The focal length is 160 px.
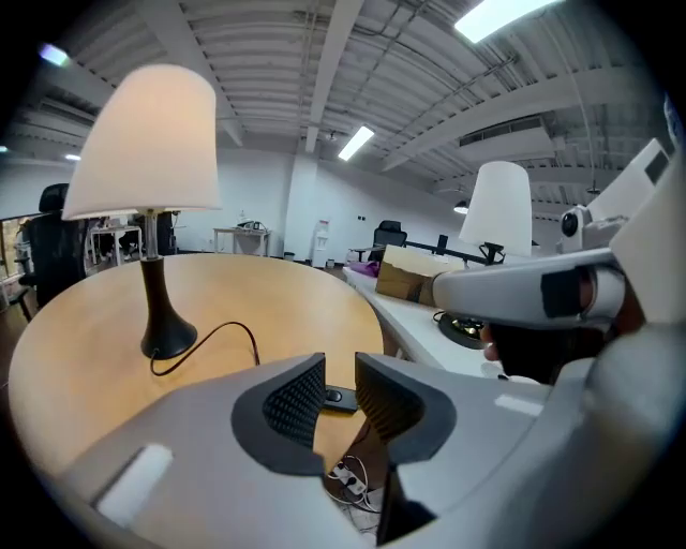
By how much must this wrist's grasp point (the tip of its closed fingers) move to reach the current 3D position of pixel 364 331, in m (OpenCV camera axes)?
(0.042, 0.069, 0.216)

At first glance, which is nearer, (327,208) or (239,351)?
(239,351)

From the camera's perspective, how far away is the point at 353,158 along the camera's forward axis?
3.51 metres

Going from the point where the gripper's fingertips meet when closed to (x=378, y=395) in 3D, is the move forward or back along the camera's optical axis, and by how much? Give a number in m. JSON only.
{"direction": "back", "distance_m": 0.032}

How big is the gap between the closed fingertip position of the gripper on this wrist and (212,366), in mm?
205

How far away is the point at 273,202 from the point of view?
3429 millimetres

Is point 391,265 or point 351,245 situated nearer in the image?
point 391,265

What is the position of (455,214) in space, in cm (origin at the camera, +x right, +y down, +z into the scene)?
(397.8, -205.5, 478.8)

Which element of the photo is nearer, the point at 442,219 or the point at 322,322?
the point at 322,322

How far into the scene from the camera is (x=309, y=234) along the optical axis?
3.78 meters

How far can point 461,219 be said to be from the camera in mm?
4934

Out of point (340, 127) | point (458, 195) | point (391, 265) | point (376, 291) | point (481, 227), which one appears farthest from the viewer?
point (458, 195)

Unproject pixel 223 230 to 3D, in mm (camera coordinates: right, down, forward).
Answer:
(-2115, -784, 2472)

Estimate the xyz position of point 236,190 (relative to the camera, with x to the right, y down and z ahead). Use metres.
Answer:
(-2.401, -1.909, 3.072)

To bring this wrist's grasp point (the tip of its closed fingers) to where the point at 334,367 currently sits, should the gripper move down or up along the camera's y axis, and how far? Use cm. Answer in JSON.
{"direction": "down", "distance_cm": 8.6}

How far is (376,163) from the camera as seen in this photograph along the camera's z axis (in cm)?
367.6

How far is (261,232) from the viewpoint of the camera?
8.980 ft

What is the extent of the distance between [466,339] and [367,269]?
0.52m

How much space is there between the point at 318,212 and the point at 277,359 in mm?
3894

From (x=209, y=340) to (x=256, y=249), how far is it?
4.02 m

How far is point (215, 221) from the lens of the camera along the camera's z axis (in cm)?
312.1

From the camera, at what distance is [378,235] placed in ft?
7.97

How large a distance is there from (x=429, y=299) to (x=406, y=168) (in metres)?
4.73

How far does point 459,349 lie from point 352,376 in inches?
9.09

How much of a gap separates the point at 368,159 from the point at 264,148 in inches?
99.97

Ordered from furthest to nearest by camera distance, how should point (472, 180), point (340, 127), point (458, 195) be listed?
point (458, 195) > point (472, 180) > point (340, 127)

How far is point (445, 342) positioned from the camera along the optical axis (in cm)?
28.7
